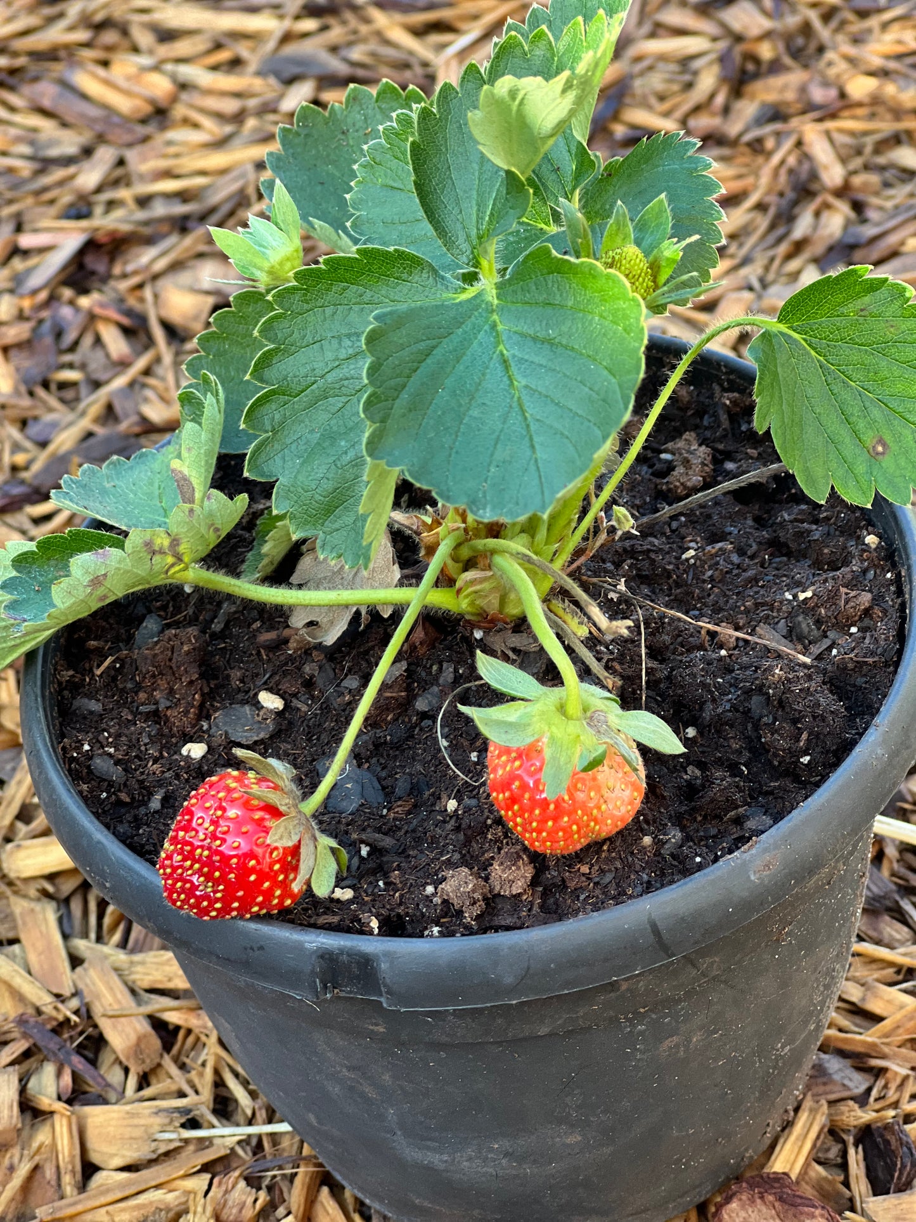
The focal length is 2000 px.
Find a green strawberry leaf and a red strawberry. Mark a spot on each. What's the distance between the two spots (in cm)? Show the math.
Green strawberry leaf: pixel (328, 391), depth ≈ 40.5 cm
Red strawberry: pixel (567, 810), depth ≈ 39.7 cm
Offset in the image plane ≈ 9.7 cm
Depth offset = 40.5 − 39.7 = 0.8 cm
Distance = √(offset in the image plane² + depth offset²) = √(9.7² + 0.8²) = 9.7 cm
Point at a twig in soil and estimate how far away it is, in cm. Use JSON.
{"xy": [705, 623], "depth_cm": 46.6}
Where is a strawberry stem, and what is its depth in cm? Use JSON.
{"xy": [381, 669], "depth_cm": 40.6}
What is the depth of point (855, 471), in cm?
43.2
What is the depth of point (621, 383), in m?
0.369
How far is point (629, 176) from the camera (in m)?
0.451
